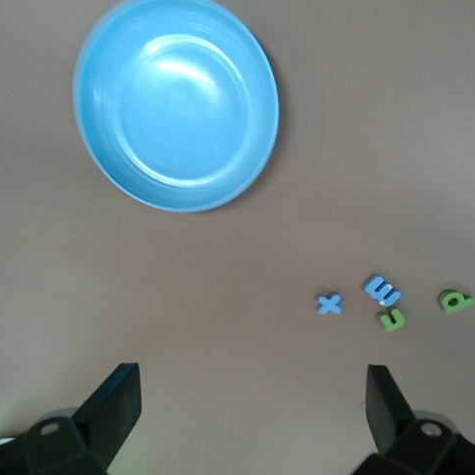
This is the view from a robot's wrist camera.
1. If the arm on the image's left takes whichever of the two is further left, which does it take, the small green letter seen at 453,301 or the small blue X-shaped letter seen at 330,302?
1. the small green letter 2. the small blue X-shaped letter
2. the small blue X-shaped letter
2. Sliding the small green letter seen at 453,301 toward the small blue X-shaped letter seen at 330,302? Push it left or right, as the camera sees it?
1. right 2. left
2. left
